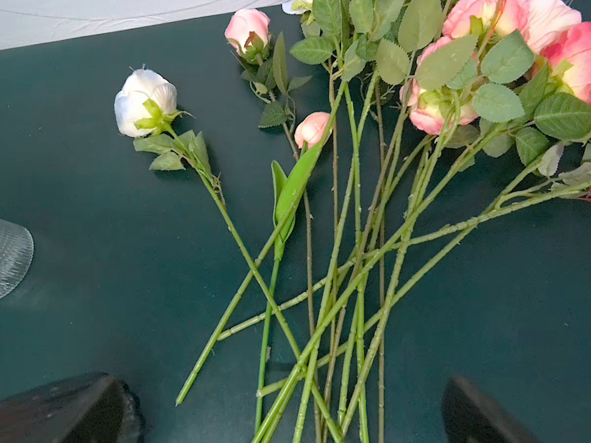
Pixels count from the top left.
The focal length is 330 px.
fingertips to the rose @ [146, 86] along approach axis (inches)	13.2
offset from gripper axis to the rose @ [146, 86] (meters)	left: 0.150, up: 0.033
